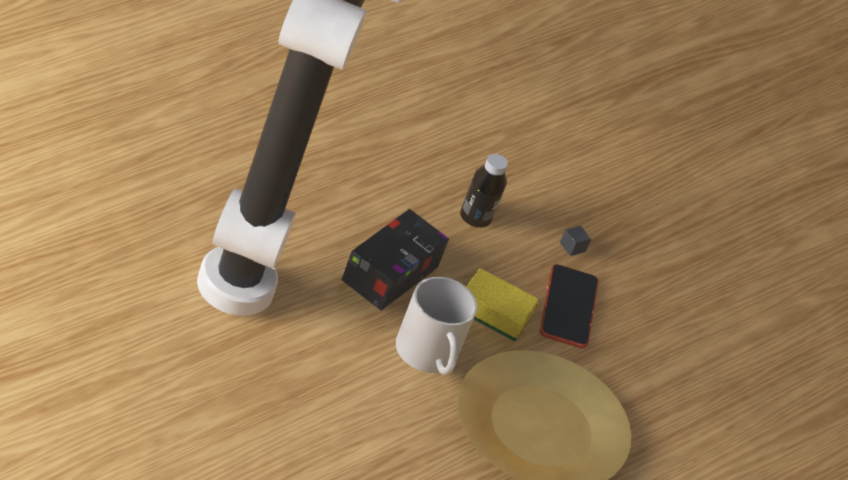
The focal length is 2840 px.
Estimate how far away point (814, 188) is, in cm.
437.6
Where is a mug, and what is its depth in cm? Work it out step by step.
Location: (436, 325)
Endpoints: (418, 369), (453, 280)
Size in the image = √((453 - 418)² + (369 - 280)²) = 96 px
Real size ≈ 13.1 cm
Distance from the camera = focal length × real size / size in the image = 2840 × 13.1 / 96 = 387.5 cm
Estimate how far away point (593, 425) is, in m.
3.893
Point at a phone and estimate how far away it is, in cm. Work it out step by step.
Location: (569, 306)
Endpoints: (545, 302), (593, 310)
Size in the image = √((593 - 545)² + (310 - 302)²) = 49 px
Real size ≈ 7.0 cm
Distance from the camera = focal length × real size / size in the image = 2840 × 7.0 / 49 = 405.7 cm
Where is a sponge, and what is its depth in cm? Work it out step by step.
Location: (501, 304)
Endpoints: (466, 287), (528, 321)
Size in the image = √((528 - 466)² + (321 - 287)²) = 71 px
Real size ≈ 9.9 cm
Distance from the camera = focal length × real size / size in the image = 2840 × 9.9 / 71 = 396.0 cm
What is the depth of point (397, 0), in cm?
412.7
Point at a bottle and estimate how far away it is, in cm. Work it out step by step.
Location: (485, 192)
Endpoints: (470, 184), (501, 196)
Size in the image = √((501 - 470)² + (196 - 184)²) = 33 px
Real size ≈ 4.9 cm
Distance from the camera = focal length × real size / size in the image = 2840 × 4.9 / 33 = 421.7 cm
